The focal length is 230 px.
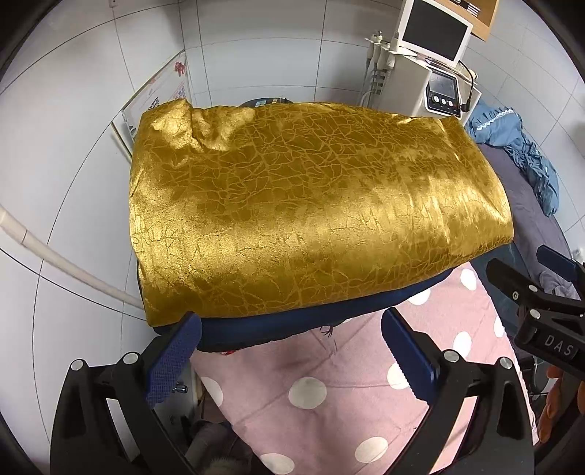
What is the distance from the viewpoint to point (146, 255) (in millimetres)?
131

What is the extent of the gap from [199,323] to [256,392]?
9.41 inches

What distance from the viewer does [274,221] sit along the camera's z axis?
14.1cm

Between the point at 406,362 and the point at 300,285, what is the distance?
8.4 centimetres

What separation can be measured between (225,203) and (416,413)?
1.402ft

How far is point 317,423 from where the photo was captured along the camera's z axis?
0.25 m

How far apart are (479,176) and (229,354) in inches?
17.26

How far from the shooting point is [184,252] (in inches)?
5.10

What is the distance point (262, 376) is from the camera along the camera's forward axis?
11.17 inches

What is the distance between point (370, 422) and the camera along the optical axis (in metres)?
0.26

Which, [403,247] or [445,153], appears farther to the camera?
[445,153]

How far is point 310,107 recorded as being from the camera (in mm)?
208

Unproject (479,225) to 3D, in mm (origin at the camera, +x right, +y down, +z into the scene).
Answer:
(213, -22, 189)

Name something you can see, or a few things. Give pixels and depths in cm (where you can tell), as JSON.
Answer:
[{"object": "blue garment", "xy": [519, 145]}, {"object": "white machine", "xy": [413, 84]}, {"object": "monitor", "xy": [433, 31]}, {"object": "gold garment", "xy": [311, 219], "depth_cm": 14.6}]

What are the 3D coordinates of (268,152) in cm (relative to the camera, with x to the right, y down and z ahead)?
(-1.9, -7.4, 17.0)

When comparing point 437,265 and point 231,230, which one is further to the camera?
point 437,265

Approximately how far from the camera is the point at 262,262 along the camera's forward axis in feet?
0.45

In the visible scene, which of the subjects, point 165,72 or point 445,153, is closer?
point 445,153
